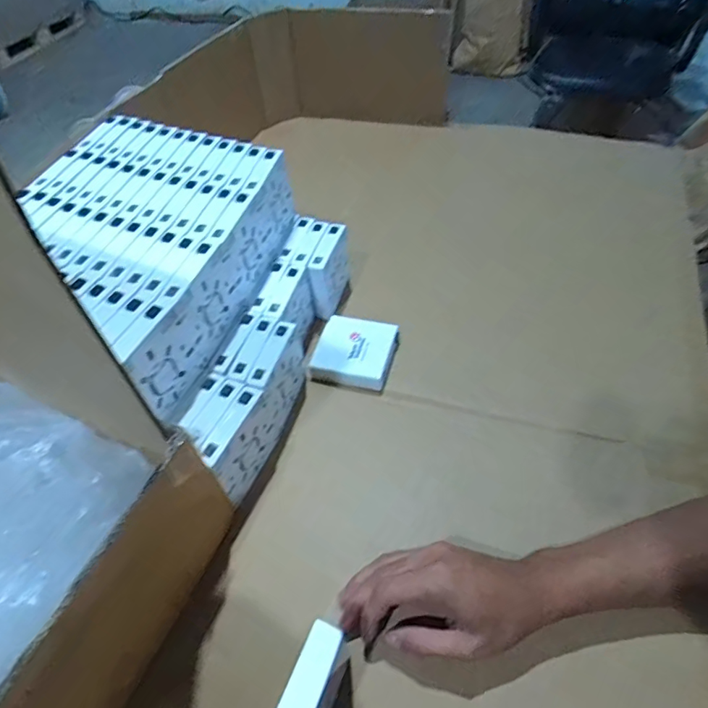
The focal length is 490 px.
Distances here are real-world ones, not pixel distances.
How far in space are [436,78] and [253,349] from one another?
1.988 ft

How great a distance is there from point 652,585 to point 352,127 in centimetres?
82.6

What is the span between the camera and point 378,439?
51.9 cm

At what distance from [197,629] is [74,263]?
0.341 metres

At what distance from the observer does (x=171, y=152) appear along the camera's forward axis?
0.577 m

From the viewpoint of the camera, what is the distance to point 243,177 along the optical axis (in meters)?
0.537

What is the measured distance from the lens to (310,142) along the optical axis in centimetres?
92.6

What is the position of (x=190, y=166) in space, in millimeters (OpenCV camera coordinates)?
(-184, -211, 558)

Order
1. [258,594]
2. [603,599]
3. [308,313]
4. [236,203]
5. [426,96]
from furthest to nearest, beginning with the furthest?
[426,96] → [308,313] → [236,203] → [258,594] → [603,599]

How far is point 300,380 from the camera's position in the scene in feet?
1.828

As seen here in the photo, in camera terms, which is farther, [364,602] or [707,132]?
[707,132]

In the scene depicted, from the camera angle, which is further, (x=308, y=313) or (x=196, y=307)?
(x=308, y=313)

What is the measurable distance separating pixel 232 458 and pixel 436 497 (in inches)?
7.75

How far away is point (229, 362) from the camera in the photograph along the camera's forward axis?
0.484 meters

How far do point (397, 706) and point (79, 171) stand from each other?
609 mm

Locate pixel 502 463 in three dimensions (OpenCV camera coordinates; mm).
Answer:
(146, 109, 489)

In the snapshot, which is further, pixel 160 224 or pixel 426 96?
pixel 426 96

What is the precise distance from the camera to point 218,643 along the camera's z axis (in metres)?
0.405

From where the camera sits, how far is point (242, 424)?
0.447m

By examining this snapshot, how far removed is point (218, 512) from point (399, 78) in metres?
0.779

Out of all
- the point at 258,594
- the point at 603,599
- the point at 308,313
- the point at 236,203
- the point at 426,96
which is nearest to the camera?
the point at 603,599

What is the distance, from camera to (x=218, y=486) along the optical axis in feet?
1.411

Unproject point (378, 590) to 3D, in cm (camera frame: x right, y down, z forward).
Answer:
(1.9, 17.8, 37.2)
